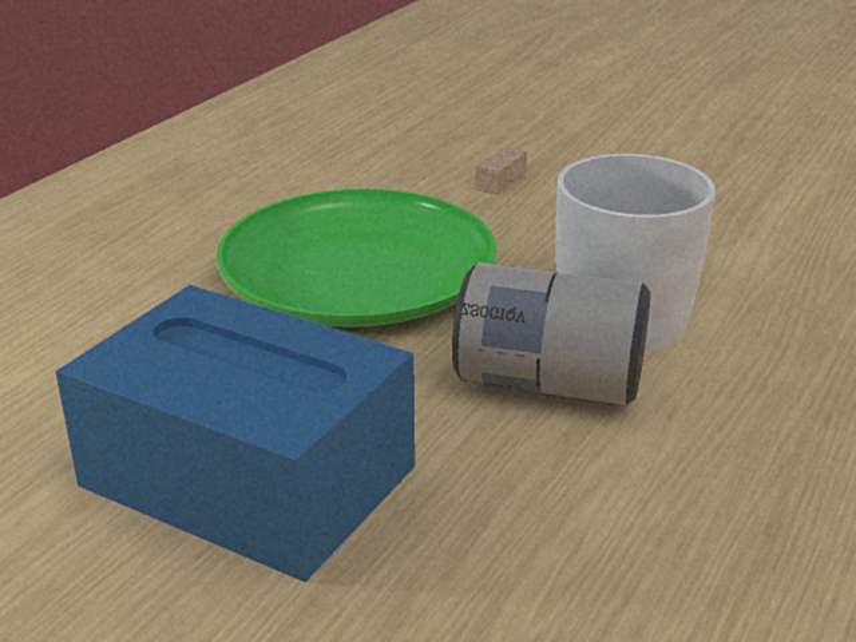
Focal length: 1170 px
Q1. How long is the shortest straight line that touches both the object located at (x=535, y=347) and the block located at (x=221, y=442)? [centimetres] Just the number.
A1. 6.6

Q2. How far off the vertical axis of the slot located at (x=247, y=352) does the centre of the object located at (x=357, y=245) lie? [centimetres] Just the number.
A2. 23.3

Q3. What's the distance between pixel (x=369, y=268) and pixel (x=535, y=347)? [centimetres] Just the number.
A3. 21.6

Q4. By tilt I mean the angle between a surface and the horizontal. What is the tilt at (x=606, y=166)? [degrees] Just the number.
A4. 90

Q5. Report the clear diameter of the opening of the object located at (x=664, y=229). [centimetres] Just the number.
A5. 9.3

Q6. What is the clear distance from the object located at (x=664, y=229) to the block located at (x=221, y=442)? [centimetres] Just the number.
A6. 16.7

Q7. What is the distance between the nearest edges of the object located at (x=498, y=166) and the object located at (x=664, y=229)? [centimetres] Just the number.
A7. 16.9

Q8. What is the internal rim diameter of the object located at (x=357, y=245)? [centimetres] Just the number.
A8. 19.4

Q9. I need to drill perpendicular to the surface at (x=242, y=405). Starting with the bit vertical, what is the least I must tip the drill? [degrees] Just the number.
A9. 0

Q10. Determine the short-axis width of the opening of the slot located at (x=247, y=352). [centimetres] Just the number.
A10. 2.7

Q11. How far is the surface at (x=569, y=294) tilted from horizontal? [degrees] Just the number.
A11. 19

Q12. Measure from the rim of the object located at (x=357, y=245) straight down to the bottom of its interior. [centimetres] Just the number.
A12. 2.2

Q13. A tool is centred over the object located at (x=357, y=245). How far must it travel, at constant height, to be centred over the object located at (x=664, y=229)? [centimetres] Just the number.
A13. 19.5

